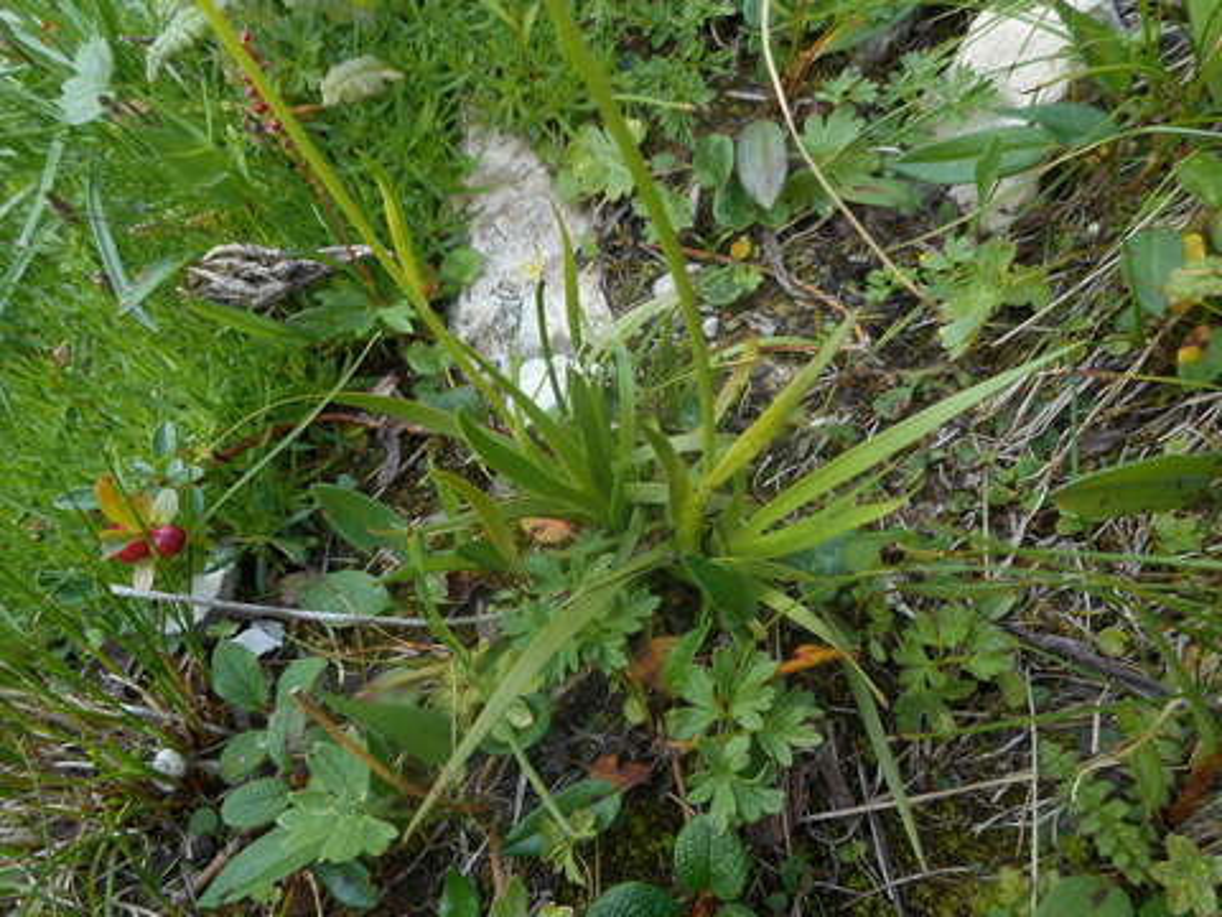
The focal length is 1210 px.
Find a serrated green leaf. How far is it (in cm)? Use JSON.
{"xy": [260, 867], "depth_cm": 26.9}
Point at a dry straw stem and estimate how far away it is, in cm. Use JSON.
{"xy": [288, 612], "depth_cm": 28.9}
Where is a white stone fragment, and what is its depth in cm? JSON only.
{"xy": [520, 255], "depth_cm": 36.3}
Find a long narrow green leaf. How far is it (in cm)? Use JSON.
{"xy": [884, 447], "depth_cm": 25.1}
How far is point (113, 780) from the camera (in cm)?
29.4
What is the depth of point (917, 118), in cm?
32.7
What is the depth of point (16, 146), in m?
0.335
